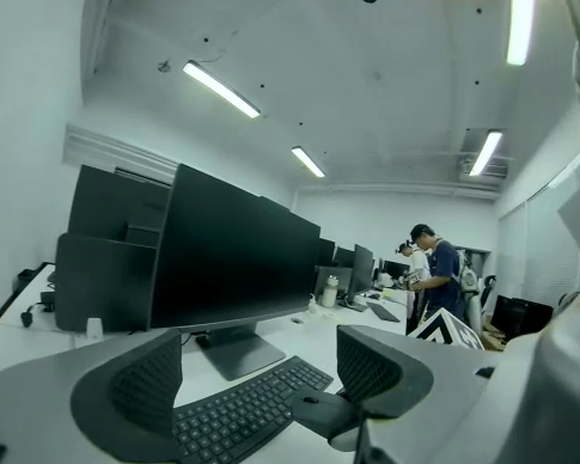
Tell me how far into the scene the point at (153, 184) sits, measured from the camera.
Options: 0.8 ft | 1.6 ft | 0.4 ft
1.6 ft
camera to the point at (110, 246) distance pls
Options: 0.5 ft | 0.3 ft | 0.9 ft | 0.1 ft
0.9 ft
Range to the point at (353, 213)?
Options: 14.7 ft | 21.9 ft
14.7 ft
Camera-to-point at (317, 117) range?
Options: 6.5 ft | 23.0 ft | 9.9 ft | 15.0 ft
9.9 ft
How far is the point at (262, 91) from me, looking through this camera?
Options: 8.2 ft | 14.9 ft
8.2 ft
